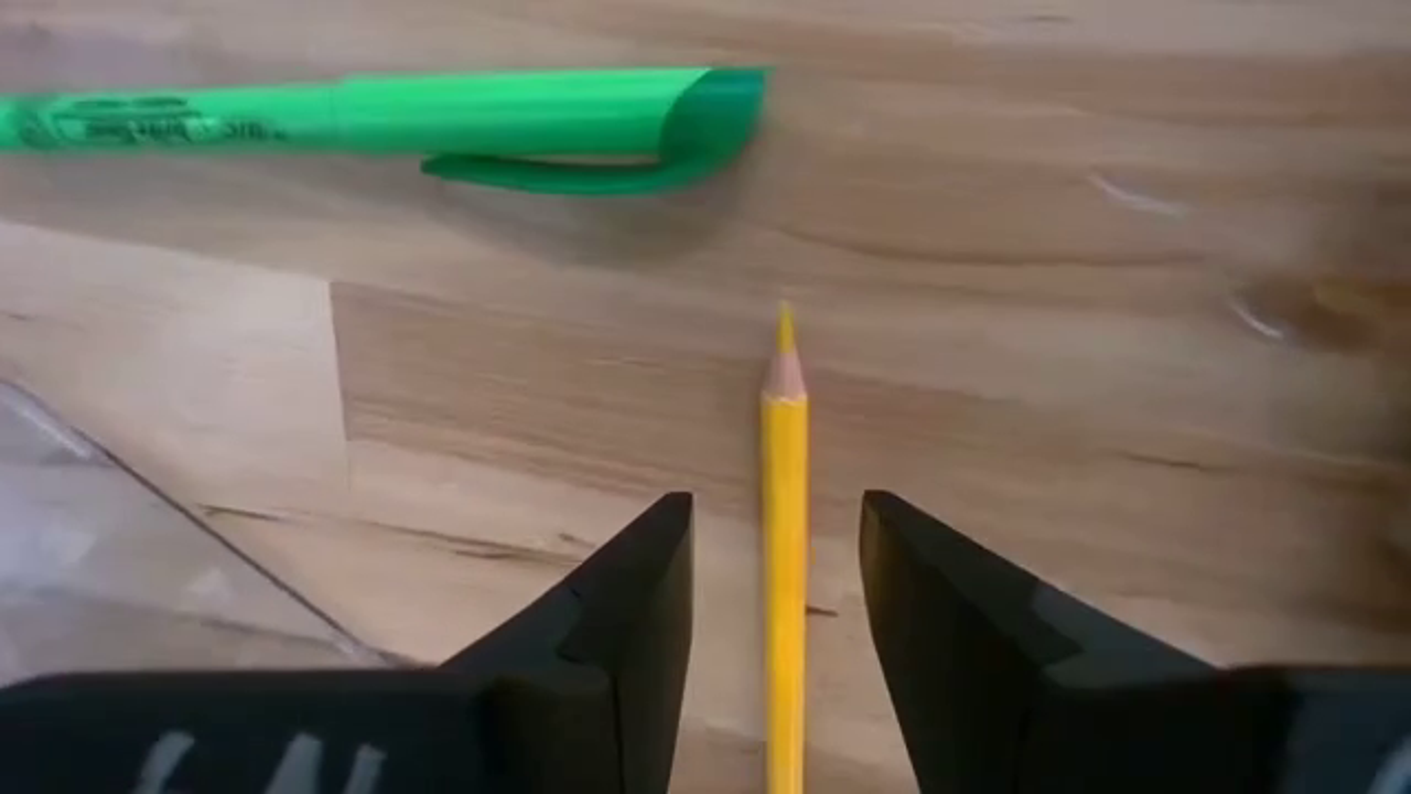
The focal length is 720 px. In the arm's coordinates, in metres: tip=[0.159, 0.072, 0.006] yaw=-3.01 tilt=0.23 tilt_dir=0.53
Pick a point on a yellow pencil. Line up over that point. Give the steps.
Yellow pencil: pixel (783, 554)
Going straight down, the gripper lands at: (800, 458)
Gap right in the picture ≈ -0.002 m
Gap up in the picture ≈ -0.021 m
Picture right, in the arm's axes = (cos(yaw), sin(yaw)) = (cos(-3.01), sin(-3.01)) = (-0.991, -0.131)
Picture up, in the arm's axes = (-sin(yaw), cos(yaw)) = (0.131, -0.991)
Move = gap right · picture right + gap up · picture up = -0.002 · (-0.991, -0.131) + (-0.021) · (0.131, -0.991) = (-0.001, 0.021) m
Target = tip + move = (0.159, 0.072) + (-0.001, 0.021) = (0.158, 0.093) m
Distance to move = √((-0.001)² + 0.021²) = 0.021 m
Lined up already (within 0.02 m)? 0.021 ≥ 0.02, so no
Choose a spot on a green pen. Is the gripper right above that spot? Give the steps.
Green pen: pixel (400, 115)
Going straight down, the gripper lands at: (800, 458)
Gap right in the picture ≈ -0.062 m
Gap up in the picture ≈ 0.056 m
Picture right, in the arm's axes = (cos(yaw), sin(yaw)) = (cos(-3.01), sin(-3.01)) = (-0.991, -0.131)
Picture up, in the arm's axes = (-sin(yaw), cos(yaw)) = (0.131, -0.991)
Move = gap right · picture right + gap up · picture up = -0.062 · (-0.991, -0.131) + 0.056 · (0.131, -0.991) = (0.069, -0.047) m
Target = tip + move = (0.159, 0.072) + (0.069, -0.047) = (0.228, 0.025) m
Distance to move = √(0.069² + (-0.047)²) = 0.083 m
Lined up (within 0.02 m)? 0.083 ≥ 0.02, so no
